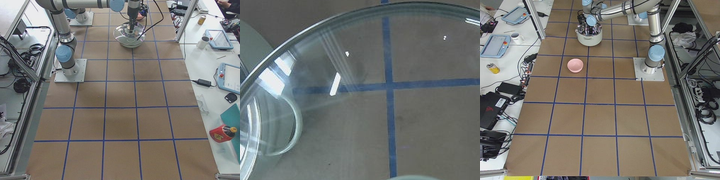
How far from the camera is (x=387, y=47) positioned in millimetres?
376

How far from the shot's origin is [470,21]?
206 mm

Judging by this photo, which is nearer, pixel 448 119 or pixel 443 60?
pixel 443 60

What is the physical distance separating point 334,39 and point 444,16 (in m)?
0.07

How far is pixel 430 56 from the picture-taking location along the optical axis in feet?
1.37

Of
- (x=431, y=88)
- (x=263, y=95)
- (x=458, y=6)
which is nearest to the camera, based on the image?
(x=458, y=6)

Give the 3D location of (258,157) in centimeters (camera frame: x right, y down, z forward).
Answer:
(-10.7, 7.2, 35.4)

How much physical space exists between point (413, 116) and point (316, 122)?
0.452 ft

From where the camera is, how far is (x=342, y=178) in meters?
0.42

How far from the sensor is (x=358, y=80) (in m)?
0.42

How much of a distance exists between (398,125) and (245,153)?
0.23m

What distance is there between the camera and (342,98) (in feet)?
1.42

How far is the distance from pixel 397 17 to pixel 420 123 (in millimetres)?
268

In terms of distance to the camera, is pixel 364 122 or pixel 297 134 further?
pixel 364 122

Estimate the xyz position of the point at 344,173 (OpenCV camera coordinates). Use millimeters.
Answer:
(-20, 108, 423)

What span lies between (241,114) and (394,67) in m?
0.25

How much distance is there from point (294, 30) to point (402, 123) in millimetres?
194

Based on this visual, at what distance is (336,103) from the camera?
16.59 inches

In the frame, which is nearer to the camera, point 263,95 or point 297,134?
point 263,95

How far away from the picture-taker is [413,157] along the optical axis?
1.514ft

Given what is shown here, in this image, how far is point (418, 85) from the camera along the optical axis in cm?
44.7

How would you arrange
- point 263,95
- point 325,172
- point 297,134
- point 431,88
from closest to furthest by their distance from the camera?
point 263,95
point 297,134
point 325,172
point 431,88

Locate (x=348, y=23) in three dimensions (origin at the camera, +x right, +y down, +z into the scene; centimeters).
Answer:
(-0.7, -4.2, 21.5)
